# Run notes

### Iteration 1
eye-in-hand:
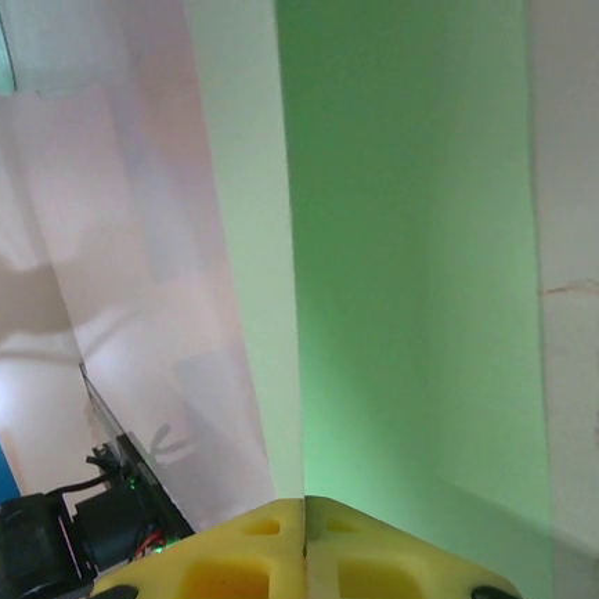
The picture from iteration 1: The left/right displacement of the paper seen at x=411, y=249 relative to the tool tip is 0.02m right.

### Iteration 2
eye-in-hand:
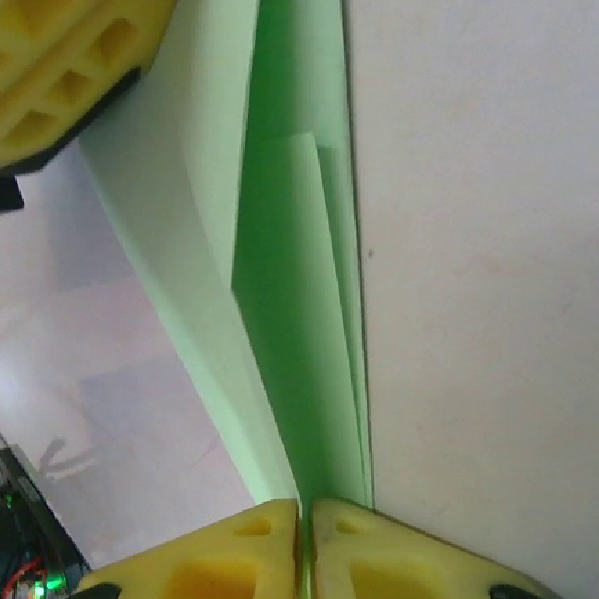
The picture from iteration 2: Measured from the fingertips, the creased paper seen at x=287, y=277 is 0.04m away.

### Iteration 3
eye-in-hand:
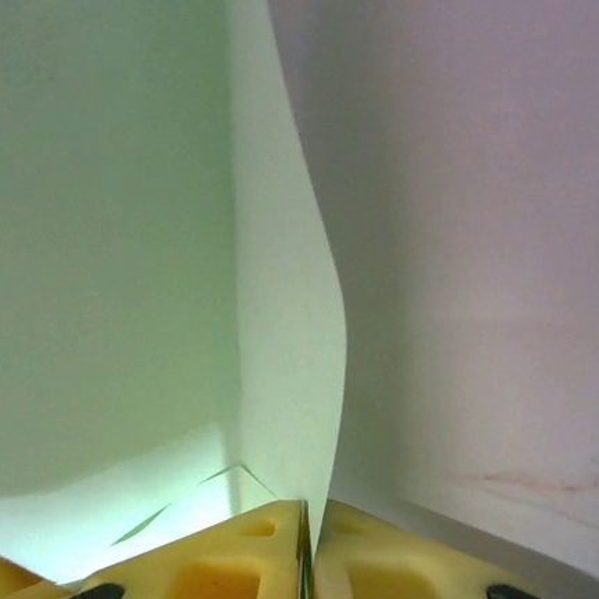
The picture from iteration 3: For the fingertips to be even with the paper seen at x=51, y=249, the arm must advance 0.03m.
